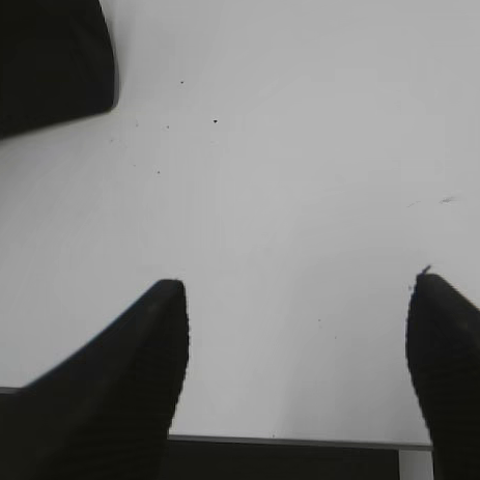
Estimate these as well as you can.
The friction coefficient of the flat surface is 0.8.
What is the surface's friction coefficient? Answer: The surface's friction coefficient is 0.8.
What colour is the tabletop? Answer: Light grey or white
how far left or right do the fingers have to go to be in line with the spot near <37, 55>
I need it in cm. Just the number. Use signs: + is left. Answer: +22.3
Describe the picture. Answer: Two dark gripper fingers reach over a pale, lightly marked flat surface, with a dark object partly visible in the top left corner.
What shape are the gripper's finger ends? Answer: Tapered, with rounded tips
